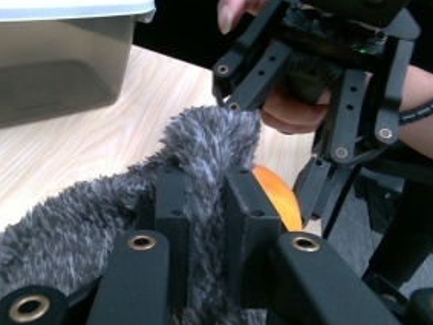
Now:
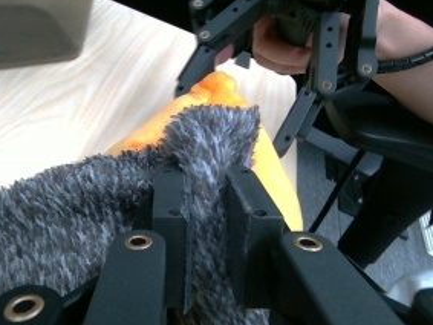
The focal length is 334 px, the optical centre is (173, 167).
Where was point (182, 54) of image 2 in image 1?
[206, 92]
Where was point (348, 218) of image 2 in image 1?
[380, 237]
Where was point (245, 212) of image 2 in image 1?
on the gripper
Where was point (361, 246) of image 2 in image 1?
[393, 263]
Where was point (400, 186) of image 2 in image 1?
[425, 204]
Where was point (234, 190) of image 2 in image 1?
on the gripper
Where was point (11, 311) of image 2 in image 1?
on the gripper
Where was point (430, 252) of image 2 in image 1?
out of view
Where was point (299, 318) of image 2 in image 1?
on the gripper
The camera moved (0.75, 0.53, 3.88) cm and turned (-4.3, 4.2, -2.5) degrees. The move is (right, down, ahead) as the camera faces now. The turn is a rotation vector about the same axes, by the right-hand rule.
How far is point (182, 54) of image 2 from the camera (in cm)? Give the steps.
Same point in image 1: (206, 92)
Lens distortion: small
With the camera's turn undone = (206, 92) rotated by (4.3, -4.2, 2.5) degrees = (186, 67)
Shift in y = 67 - 54 = 13 px
Pixels from centre = 67 - 167 = -100 px
Depth = (focal length * move down - pixels from centre * move ahead) / shift = (334 * 0.53 - (-100) * 3.88) / 13 = (177.02 - (-388)) / 13 = 565.02 / 13 = 43.5 cm
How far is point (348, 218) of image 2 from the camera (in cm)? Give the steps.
Same point in image 1: (380, 237)
Lens distortion: small
With the camera's turn undone = (380, 237) rotated by (4.3, -4.2, 2.5) degrees = (343, 217)
Shift in x = 343 - 348 = -5 px, too small to triangulate
Depth ~ 130.9 cm
